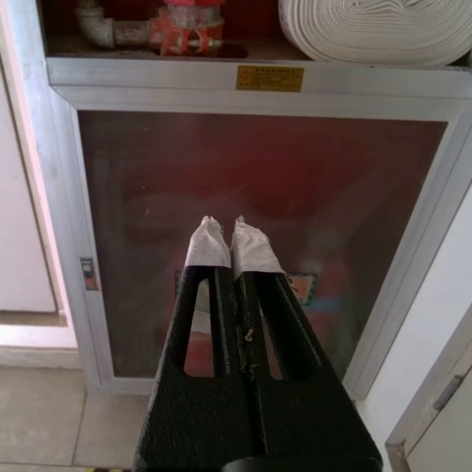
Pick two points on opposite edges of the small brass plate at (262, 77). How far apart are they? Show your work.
Actual size: about 9.0 cm
Edges: (237, 77), (302, 79)
Apparent size = sqrt((302 - 237)^2 + (79 - 77)^2) = 65 px
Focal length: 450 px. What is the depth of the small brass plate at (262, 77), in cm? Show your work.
Distance from the camera = focal length * actual size / apparent size = 450 * 9.0 / 65 = 62.3 cm
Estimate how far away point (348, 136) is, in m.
0.68
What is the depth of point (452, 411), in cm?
82.3
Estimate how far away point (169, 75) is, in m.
0.63
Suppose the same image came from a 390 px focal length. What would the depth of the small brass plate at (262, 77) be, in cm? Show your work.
Distance from the camera = focal length * actual size / apparent size = 390 * 9.0 / 65 = 54.0 cm
